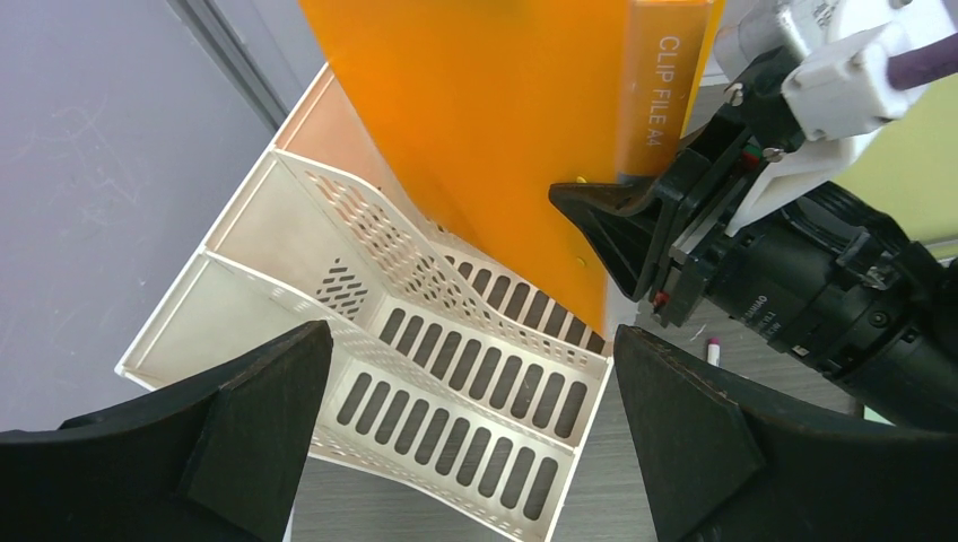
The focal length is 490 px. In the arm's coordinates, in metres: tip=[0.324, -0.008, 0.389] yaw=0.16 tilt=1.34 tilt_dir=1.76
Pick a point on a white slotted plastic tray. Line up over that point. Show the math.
White slotted plastic tray: pixel (318, 237)
Where the gripper would land: (523, 459)
Offset right in the picture ≈ -0.159 m
Offset up in the picture ≈ 0.162 m
Picture right, in the arm's axes = (cos(yaw), sin(yaw)) = (cos(0.16), sin(0.16)) = (0.987, 0.159)
Picture up, in the arm's axes = (-sin(yaw), cos(yaw)) = (-0.159, 0.987)
Move = offset right × picture right + offset up × picture up = -0.159 × (0.987, 0.159) + 0.162 × (-0.159, 0.987) = (-0.183, 0.135) m
Goal = tip + move = (0.324, -0.008) + (-0.183, 0.135) = (0.141, 0.127) m
Distance to move = √((-0.183)² + 0.135²) = 0.227 m
Lined up already (within 0.02 m)? 0.227 ≥ 0.02, so no
